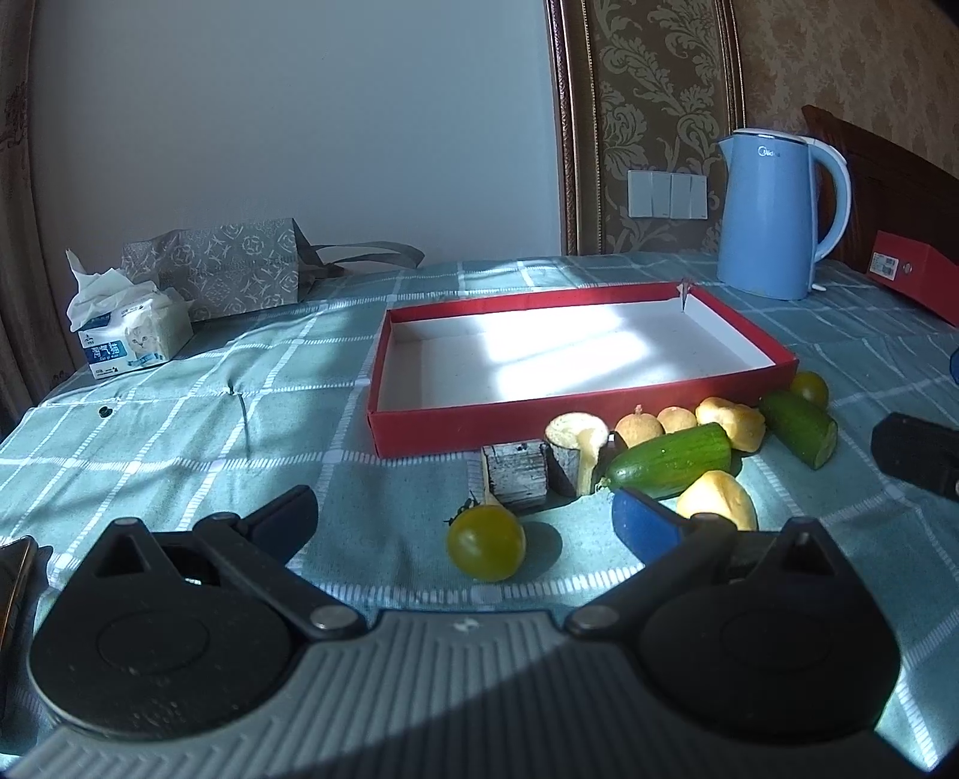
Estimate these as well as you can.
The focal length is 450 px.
I'm curious how wide the round green tomato at pixel (484, 539) is. 3.4 cm
Which is closer: the red box at pixel (464, 374), the round green tomato at pixel (484, 539)? The round green tomato
Tell me how far it is between the round green tomato at pixel (484, 539) and the tissue pack at pixel (144, 334). 46.9 cm
